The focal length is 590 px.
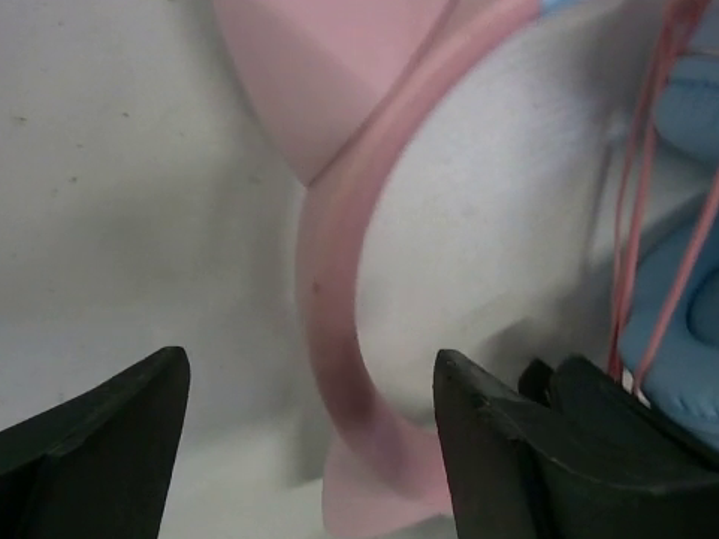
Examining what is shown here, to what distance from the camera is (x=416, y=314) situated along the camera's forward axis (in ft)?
0.630

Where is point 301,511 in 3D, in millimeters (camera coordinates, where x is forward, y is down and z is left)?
(224, 95, 23)

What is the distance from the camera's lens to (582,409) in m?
0.185

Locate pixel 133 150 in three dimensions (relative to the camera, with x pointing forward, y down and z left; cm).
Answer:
(14.5, -3.0, 5.7)

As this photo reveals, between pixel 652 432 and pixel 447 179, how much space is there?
0.096 metres

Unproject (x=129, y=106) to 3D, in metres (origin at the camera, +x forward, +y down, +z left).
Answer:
(0.139, -0.040, 0.056)

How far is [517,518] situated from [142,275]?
11.9cm

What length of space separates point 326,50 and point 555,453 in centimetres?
8.5

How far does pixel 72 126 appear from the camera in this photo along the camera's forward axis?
138mm

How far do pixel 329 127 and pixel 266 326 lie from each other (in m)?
0.078

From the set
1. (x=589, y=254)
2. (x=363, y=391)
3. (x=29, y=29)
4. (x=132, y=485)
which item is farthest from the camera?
(x=589, y=254)

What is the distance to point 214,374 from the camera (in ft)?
0.600

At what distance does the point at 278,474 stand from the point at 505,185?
0.129 m

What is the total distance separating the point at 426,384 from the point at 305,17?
0.134 m

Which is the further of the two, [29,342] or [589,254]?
[589,254]

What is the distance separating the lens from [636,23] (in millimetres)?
164

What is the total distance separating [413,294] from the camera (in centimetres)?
18.8

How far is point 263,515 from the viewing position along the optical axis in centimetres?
22.0

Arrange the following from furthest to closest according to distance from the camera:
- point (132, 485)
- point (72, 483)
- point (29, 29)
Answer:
1. point (29, 29)
2. point (132, 485)
3. point (72, 483)

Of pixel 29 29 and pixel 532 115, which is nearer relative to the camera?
pixel 29 29

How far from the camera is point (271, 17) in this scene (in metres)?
0.117

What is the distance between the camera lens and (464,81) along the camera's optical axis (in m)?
0.159

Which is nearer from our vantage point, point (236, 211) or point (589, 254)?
point (236, 211)
